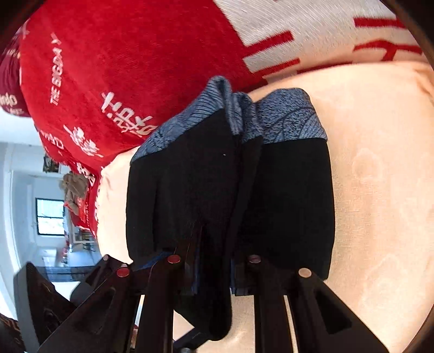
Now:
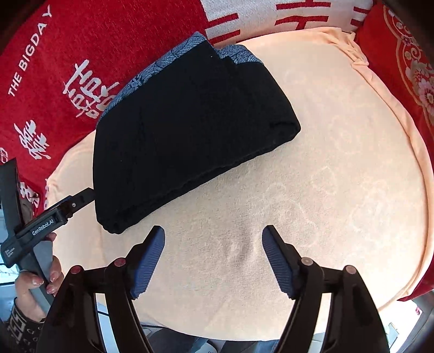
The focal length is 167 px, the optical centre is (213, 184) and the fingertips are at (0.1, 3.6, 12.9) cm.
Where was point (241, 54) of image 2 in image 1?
[292, 120]
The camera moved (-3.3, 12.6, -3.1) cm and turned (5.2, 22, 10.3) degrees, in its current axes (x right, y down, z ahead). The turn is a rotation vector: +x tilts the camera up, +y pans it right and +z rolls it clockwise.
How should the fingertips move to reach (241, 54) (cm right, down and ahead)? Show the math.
In image 1: (292, 120)
Lens distortion: too large to triangulate
Estimated depth ~ 17.1 cm
Right of the camera ~ 3.8 cm
Down from the camera ~ -17.4 cm
From the fingertips = (right, down, depth) - fingertips = (3.8, -17.4, 17.1) - (0.1, 3.6, 12.9) = (3.7, -21.0, 4.2) cm
Between the fingers? no
